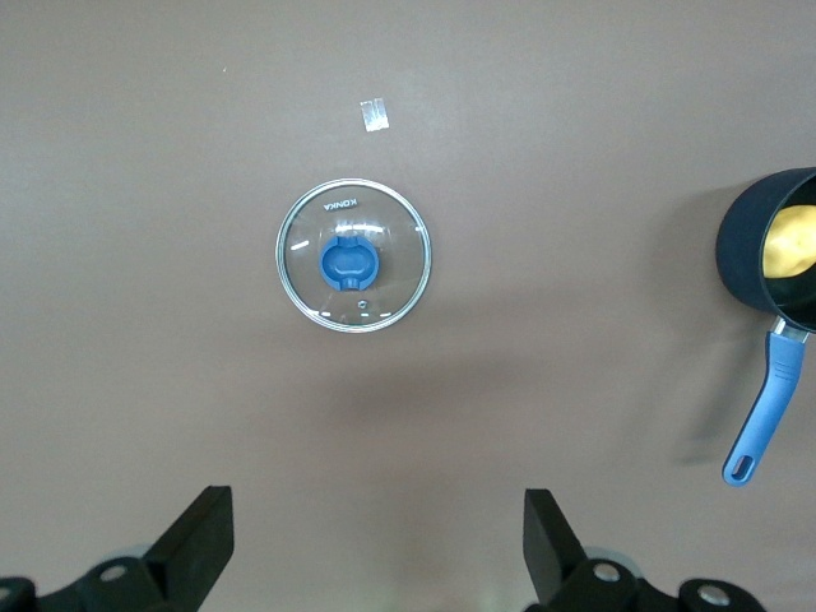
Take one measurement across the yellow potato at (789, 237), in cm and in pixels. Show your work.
Real size ≈ 7.5 cm
Edge pixels: (789, 208), (789, 277)
Size in the image = 277 - 208 = 69 px
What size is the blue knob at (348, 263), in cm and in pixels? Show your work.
Real size ≈ 6.0 cm
Edge pixels: (320, 263), (379, 263)
Size in the image = 379 - 320 = 59 px
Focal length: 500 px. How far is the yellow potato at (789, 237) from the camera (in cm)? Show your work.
Depth = focal length × real size / size in the image = 500 × 7.5 / 69 = 54.3 cm
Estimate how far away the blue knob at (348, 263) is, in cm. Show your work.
Depth = focal length × real size / size in the image = 500 × 6.0 / 59 = 50.8 cm
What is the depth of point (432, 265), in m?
0.556
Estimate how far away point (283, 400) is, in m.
0.591
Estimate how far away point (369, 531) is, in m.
0.629
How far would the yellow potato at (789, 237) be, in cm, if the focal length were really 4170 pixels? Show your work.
Depth = focal length × real size / size in the image = 4170 × 7.5 / 69 = 453.3 cm
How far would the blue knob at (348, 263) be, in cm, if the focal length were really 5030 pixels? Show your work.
Depth = focal length × real size / size in the image = 5030 × 6.0 / 59 = 511.5 cm
